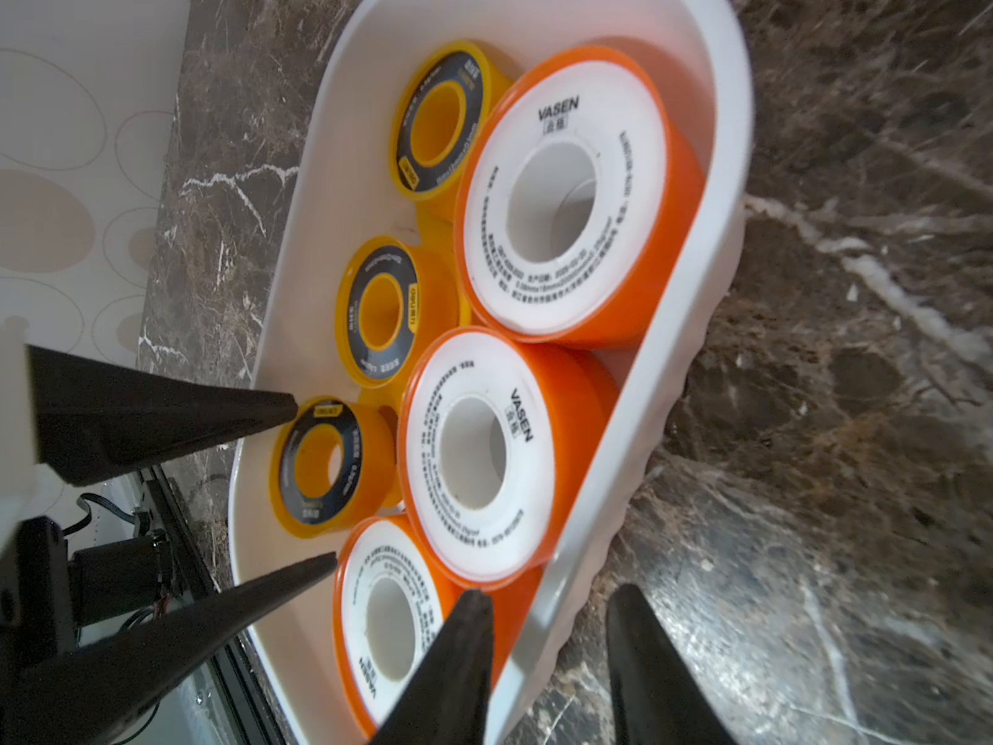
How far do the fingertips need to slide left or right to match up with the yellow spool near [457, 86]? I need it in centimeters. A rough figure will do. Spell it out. left by three centimetres
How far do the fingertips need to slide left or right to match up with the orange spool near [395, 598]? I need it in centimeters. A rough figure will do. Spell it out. left by six centimetres
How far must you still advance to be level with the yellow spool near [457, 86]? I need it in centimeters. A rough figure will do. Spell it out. eleven centimetres
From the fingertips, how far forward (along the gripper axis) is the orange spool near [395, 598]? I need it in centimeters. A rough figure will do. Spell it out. four centimetres
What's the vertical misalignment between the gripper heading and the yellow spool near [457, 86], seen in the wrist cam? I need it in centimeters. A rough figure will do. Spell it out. up by eleven centimetres
